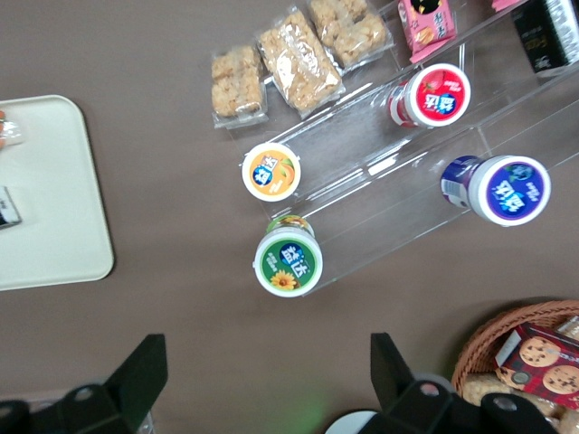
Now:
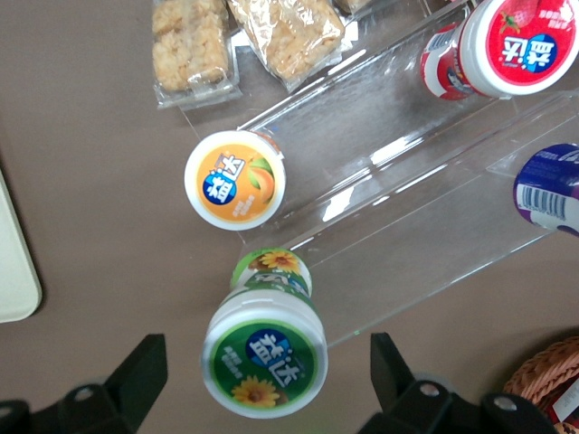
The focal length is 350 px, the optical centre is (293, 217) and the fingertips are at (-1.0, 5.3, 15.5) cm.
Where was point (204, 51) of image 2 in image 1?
[247, 91]
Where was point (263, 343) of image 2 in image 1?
[288, 251]
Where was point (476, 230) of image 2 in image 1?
[419, 208]
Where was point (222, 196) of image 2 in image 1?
[263, 180]
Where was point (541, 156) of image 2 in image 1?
[454, 162]
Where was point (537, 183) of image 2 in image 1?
[449, 177]
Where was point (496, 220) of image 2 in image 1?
[431, 202]
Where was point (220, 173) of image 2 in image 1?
[263, 166]
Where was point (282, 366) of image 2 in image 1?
[298, 265]
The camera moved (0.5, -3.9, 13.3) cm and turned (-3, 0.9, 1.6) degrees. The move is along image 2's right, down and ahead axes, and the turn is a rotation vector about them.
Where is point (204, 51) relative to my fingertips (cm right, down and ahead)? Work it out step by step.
In image 1: (247, 91)
Lens distortion: small
Without the rotation = (247, 91) rotated by (3, -0.9, -1.6) degrees = (237, 71)
Shift in x = 237 - 204 = 33 px
Pixels from centre = 237 - 293 = -56 px
Depth = (focal length · move right - pixels from centre · move ahead) / shift = (350 · 0.5 - (-56) · 13.3) / 33 = (175 - (-744.8)) / 33 = 919.8 / 33 = 27.9 cm
Right of the camera ≈ -7.2 cm
Down from the camera ≈ -13.4 cm
Offset = (right, down, depth) - fingertips = (-7.2, -13.4, 27.9) - (-1.0, 5.3, 15.5) = (-6.2, -18.7, 12.4) cm
Would closing now pinch that exact spot? no
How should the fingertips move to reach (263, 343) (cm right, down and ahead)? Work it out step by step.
In image 1: (288, 251)
Lens distortion: small
Without the rotation = (288, 251) rotated by (3, -0.9, -1.6) degrees = (283, 233)
Shift in y = 233 - 343 = -110 px
Pixels from centre = 233 - 217 = 16 px
Depth = (focal length · move down - pixels from centre · move ahead) / shift = (350 · (-3.9) - 16 · 13.3) / (-110) = (-1365 - 212.8) / (-110) = -1577.8 / (-110) = 14.3 cm
Right of the camera = (x - centre x) · depth / focal length = (263 - 293) · 14.3 / 350 = -1.2 cm
Down from the camera = (y - centre y) · depth / focal length = (343 - 217) · 14.3 / 350 = 5.1 cm
Offset = (right, down, depth) - fingertips = (-1.2, 5.1, 14.3) - (-1.0, 5.3, 15.5) = (-0.2, -0.2, -1.2) cm
Would closing now pinch that exact spot? yes
